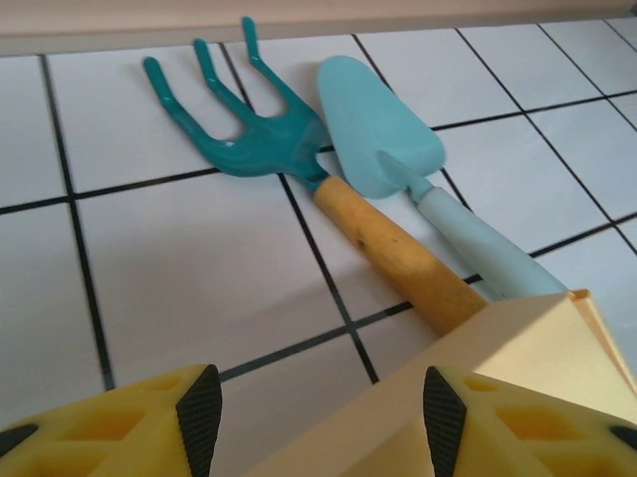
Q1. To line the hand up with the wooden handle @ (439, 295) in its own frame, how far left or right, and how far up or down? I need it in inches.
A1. Right by 2.1 inches and down by 1.1 inches.

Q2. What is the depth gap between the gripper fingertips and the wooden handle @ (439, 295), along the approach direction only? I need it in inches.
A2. 3.0 inches.

